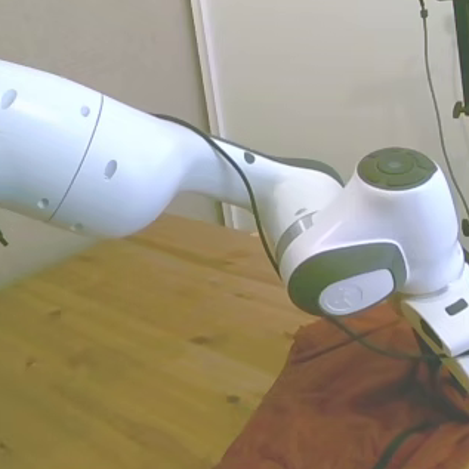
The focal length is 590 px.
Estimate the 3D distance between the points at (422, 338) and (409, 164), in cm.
28.4
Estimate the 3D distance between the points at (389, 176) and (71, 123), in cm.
26.8
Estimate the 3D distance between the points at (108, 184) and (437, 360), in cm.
50.1
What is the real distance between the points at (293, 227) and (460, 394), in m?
0.301
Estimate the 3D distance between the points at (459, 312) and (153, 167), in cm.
32.5
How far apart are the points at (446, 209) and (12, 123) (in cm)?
36.5
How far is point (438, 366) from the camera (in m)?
0.724
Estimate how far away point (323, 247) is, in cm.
51.9
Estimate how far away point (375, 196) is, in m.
0.511
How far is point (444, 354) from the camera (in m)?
0.615
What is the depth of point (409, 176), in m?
0.508
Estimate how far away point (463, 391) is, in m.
0.661
